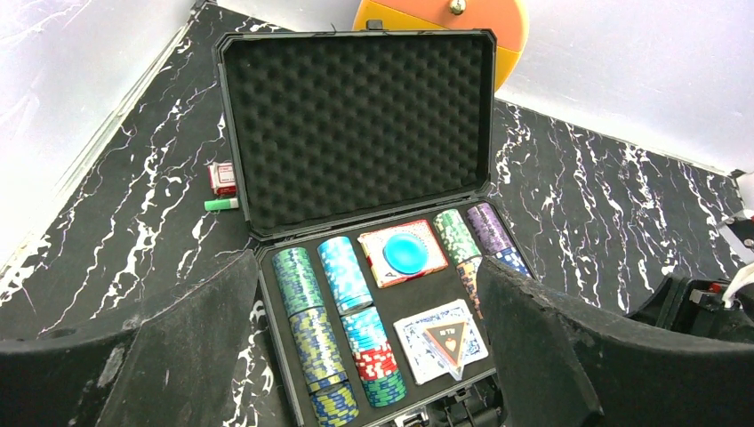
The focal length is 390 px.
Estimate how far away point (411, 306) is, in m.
0.43
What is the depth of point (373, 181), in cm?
47.9
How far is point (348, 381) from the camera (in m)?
0.37
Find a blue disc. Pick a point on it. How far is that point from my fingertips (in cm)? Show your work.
Where the fingertips would meet: pixel (363, 263), depth: about 14.9 cm
Blue disc: pixel (404, 253), depth: about 44.0 cm
Forward = object depth - fingertip depth = 44.0 - 14.9 = 29.1 cm
Right of the fingertips: about 4.1 cm
Down from the fingertips: about 2.3 cm
Total distance = sqrt(forward^2 + right^2 + down^2) = sqrt(29.1^2 + 4.1^2 + 2.3^2) = 29.5 cm
